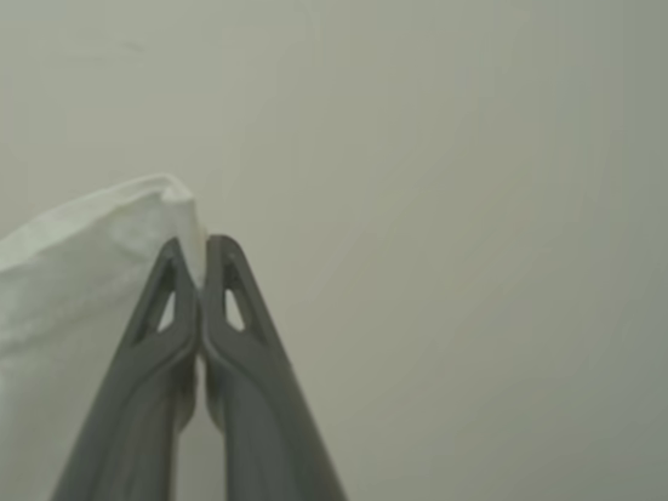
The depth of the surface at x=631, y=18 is 530 mm.
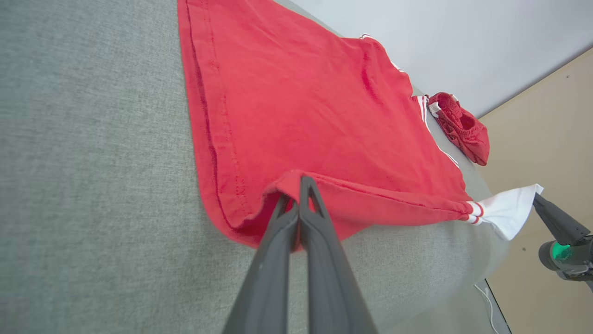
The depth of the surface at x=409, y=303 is 214 mm.
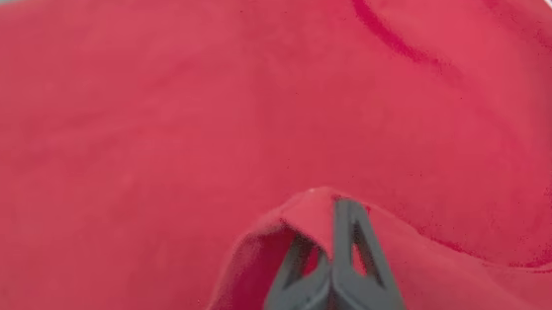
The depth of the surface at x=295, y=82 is 222 mm.
